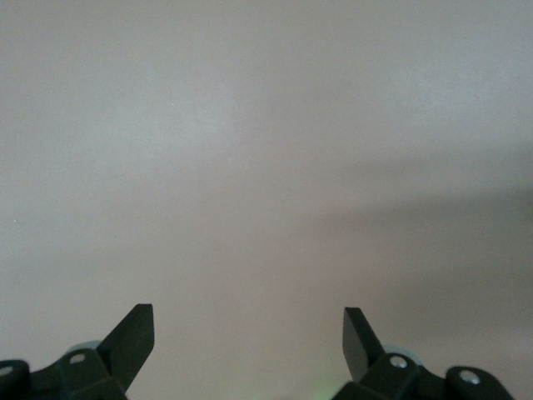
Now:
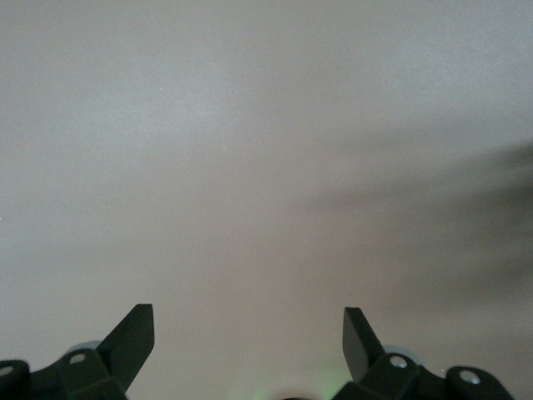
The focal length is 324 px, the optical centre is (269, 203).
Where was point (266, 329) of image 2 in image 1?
[262, 336]
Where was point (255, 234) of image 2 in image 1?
[254, 243]
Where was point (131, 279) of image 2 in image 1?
[134, 283]
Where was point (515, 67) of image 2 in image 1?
[498, 95]
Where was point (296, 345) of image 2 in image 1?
[290, 353]
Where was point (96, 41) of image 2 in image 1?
[115, 59]
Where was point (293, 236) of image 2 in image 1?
[291, 246]
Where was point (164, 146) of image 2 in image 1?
[172, 157]
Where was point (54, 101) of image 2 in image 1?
[72, 112]
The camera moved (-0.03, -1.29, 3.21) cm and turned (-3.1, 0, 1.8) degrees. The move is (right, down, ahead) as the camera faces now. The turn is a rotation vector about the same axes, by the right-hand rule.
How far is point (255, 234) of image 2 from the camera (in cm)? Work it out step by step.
Match in image 1: (254, 243)
Lens distortion: small
Corrected for the turn = (254, 243) rotated by (3.1, 0, -1.8) degrees = (255, 226)
Disparity in y = 226 - 234 = -8 px, too small to triangulate
Depth by eye: about 57.0 cm
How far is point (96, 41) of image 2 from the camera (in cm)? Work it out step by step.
Match in image 1: (115, 59)
Lens distortion: small
Corrected for the turn = (115, 59) rotated by (3.1, 0, -1.8) degrees = (106, 43)
Disparity in x = 106 - 96 = 10 px
Pixels from centre = 106 - 269 = -163 px
Depth = (focal length * move right - pixels from centre * move ahead) / disparity = (324 * (-0.03) - (-163) * 3.21) / 10 = (-9.72 - (-523.23)) / 10 = 513.51 / 10 = 51.4 cm
